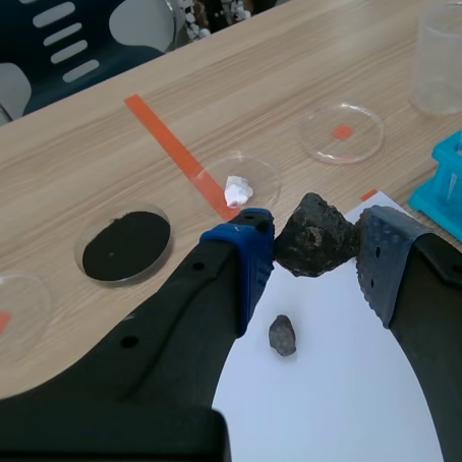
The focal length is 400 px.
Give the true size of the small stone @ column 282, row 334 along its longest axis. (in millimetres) 30
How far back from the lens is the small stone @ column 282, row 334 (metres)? 0.287
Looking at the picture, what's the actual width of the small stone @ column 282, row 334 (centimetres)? 1.9
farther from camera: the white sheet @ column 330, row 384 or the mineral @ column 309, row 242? white sheet
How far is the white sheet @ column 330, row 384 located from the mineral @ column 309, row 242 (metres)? 0.179
